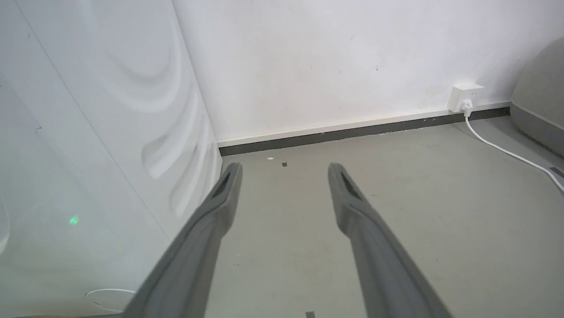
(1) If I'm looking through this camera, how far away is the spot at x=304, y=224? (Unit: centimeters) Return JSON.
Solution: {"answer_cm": 56}
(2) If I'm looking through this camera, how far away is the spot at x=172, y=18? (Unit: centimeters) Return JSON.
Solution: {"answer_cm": 50}
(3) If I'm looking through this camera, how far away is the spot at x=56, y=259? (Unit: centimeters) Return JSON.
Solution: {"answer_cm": 27}
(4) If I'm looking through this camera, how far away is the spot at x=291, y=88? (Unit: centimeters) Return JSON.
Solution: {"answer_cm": 69}
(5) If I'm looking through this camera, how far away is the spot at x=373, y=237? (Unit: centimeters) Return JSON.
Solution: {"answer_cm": 7}
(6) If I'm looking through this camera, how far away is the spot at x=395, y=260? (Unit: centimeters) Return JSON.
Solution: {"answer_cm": 6}
